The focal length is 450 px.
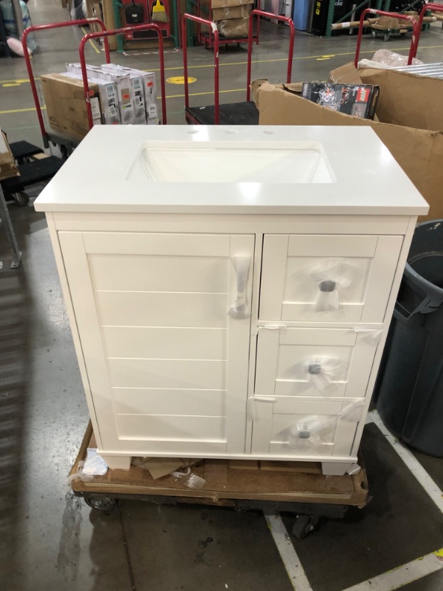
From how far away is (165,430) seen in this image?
1.37 metres

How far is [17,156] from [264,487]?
3280mm

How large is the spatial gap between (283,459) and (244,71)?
21.2 ft

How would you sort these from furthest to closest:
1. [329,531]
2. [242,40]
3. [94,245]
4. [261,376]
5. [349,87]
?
1. [242,40]
2. [349,87]
3. [329,531]
4. [261,376]
5. [94,245]

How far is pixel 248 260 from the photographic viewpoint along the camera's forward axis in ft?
3.38

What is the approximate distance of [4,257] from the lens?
2.87 meters

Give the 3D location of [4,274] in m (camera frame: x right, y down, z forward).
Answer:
(-1.30, -0.13, 2.72)

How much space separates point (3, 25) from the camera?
286 inches

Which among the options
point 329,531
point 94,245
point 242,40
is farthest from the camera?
point 242,40

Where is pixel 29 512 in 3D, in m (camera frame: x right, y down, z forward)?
(-0.65, 0.74, 1.54)

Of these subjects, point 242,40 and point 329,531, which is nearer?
point 329,531

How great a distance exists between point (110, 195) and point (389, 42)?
9320 millimetres

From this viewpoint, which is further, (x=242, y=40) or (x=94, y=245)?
(x=242, y=40)

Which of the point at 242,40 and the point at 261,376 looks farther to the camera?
the point at 242,40

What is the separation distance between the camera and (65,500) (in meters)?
1.57

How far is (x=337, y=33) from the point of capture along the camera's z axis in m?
9.08

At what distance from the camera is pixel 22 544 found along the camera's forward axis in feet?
4.78

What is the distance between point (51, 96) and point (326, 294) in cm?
383

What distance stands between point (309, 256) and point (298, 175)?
1.39 feet

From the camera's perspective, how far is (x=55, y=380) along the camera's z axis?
6.69ft

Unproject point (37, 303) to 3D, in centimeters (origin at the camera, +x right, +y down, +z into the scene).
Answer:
(-101, 5, 249)

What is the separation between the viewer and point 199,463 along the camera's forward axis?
1.47 m

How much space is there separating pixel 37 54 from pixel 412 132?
7.97m
